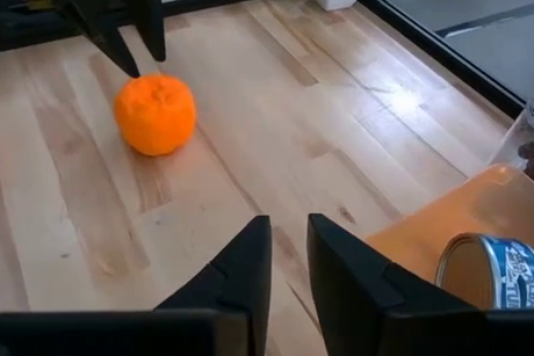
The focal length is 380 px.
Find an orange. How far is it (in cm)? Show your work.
Pixel: (154, 103)
Endpoints: (143, 75), (169, 152)
Size in the image = √((169 − 143)² + (152 − 75)²) = 81 px
Physical size ≈ 7.4 cm
Distance from the camera = focal length × physical size ÷ size in the image = 380 × 7.4 ÷ 81 = 34.7 cm
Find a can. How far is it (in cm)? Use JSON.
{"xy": [492, 274], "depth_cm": 23.1}
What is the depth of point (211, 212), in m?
0.332
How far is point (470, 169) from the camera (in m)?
0.399
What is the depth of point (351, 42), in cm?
52.6
